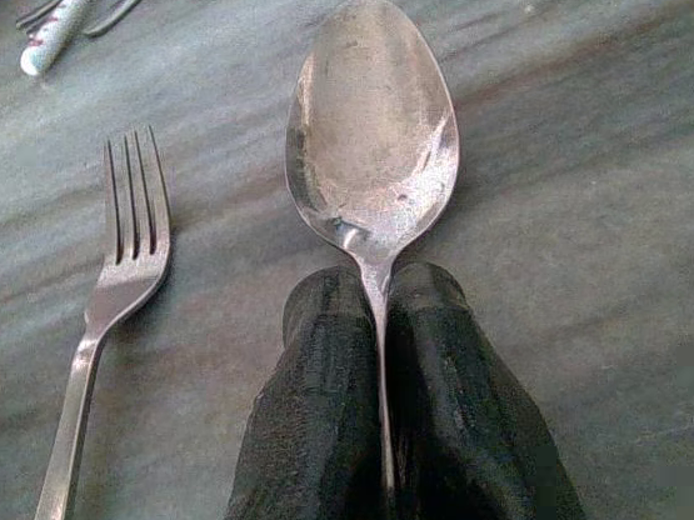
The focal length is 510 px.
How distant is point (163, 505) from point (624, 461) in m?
0.074

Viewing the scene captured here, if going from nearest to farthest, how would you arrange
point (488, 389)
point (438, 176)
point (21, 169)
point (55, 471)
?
1. point (488, 389)
2. point (55, 471)
3. point (438, 176)
4. point (21, 169)

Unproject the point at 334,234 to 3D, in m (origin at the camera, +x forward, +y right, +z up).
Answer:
(0.120, -0.003, 0.006)

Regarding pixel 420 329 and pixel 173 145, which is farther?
pixel 173 145

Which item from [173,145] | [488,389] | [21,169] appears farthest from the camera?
[21,169]

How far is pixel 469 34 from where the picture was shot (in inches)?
5.08

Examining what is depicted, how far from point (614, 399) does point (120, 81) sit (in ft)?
0.637

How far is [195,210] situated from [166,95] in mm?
65

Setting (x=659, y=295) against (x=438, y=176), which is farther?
(x=438, y=176)

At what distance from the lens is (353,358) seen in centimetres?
7.2

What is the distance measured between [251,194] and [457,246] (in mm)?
53

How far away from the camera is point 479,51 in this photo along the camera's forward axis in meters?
0.125

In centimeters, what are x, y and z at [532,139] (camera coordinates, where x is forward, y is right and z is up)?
(10.9, 3.9, 2.6)

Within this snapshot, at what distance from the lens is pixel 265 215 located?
0.118 metres

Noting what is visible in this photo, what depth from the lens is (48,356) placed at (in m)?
0.118

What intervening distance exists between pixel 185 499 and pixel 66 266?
0.078m

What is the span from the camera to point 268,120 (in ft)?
0.450

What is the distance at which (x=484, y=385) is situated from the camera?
2.74 inches

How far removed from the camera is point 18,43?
0.262 meters

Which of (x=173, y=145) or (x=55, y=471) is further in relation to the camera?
(x=173, y=145)

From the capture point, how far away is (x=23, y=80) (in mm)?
229

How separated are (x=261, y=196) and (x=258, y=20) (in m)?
0.094

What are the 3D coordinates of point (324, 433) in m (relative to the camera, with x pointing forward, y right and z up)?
(0.058, -0.003, -0.020)
